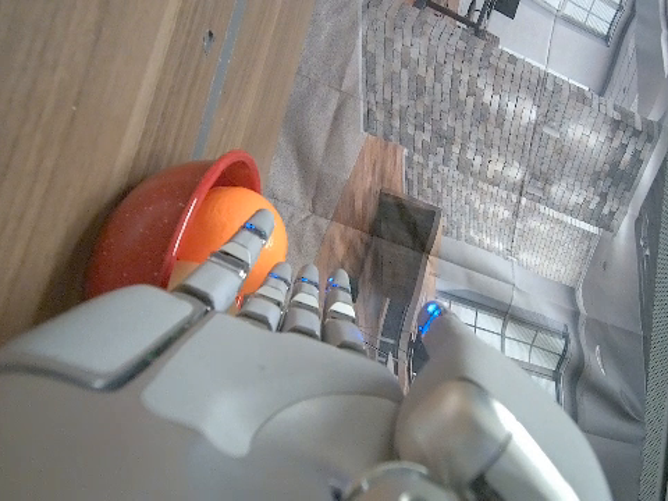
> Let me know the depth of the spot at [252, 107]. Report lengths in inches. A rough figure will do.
Somewhere near 15 in.
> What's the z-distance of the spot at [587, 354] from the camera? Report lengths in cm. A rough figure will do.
That's 57 cm.
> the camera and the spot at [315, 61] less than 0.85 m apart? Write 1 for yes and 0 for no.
1
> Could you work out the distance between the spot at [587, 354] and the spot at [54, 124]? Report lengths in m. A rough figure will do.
It's about 0.79 m.
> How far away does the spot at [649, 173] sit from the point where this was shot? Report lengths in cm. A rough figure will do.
I'd say 64 cm.
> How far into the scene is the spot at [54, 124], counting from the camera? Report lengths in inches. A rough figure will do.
Somewhere near 5 in.
